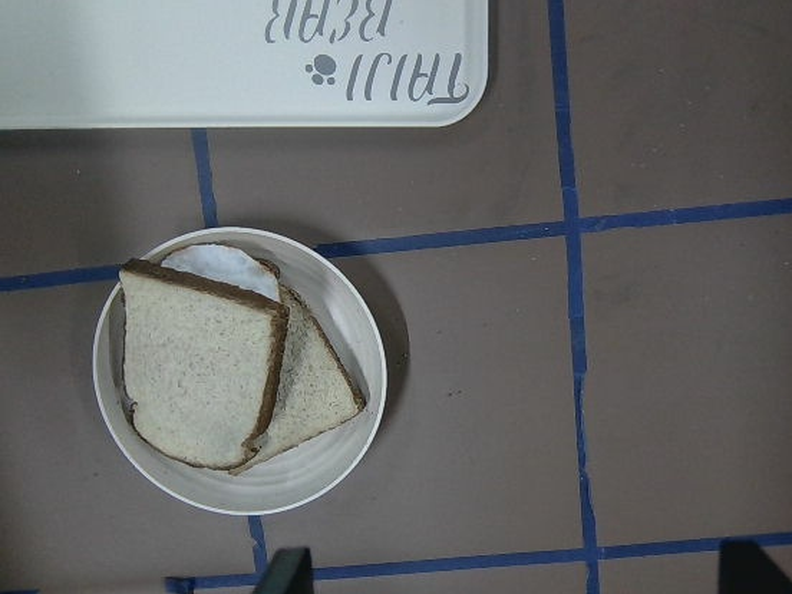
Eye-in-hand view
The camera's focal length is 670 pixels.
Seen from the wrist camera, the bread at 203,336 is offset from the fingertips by 17.9 cm to the left.
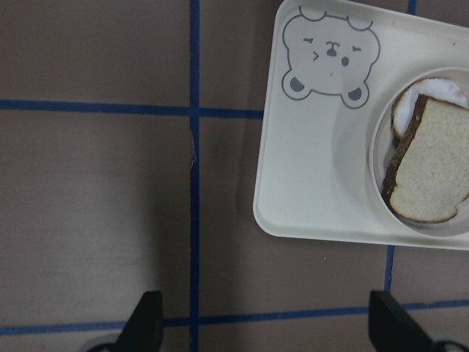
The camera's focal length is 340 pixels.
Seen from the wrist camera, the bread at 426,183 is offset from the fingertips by 19.7 cm to the right.
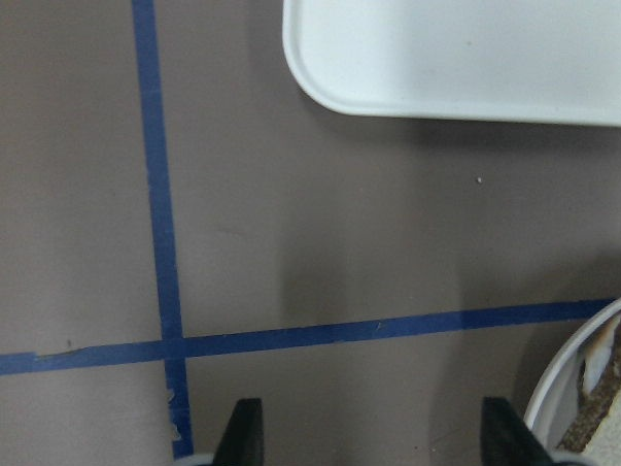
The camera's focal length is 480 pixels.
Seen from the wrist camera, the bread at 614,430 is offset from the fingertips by 11.3 cm to the right.
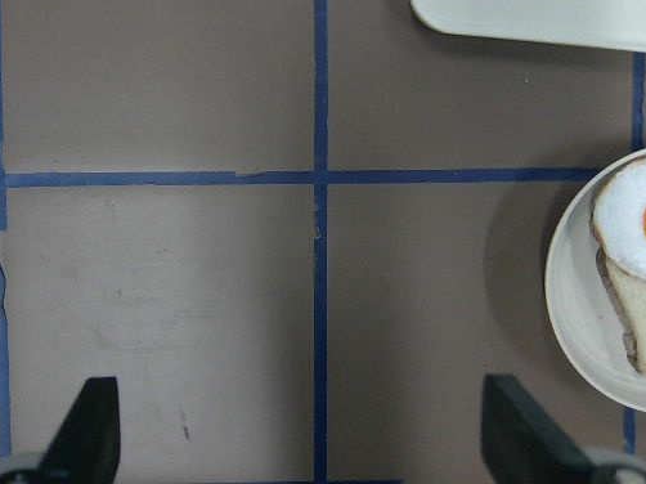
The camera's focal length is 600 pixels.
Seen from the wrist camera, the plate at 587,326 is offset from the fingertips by 24.0 cm to the right.
